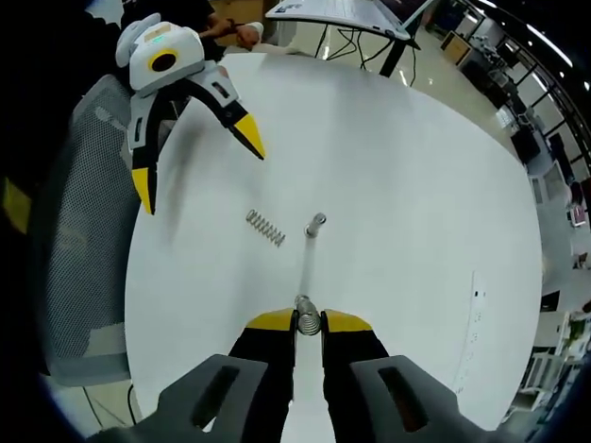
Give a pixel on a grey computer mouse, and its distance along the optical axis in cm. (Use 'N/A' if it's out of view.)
N/A
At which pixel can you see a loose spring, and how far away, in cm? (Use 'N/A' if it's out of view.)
(265, 228), 24 centimeters
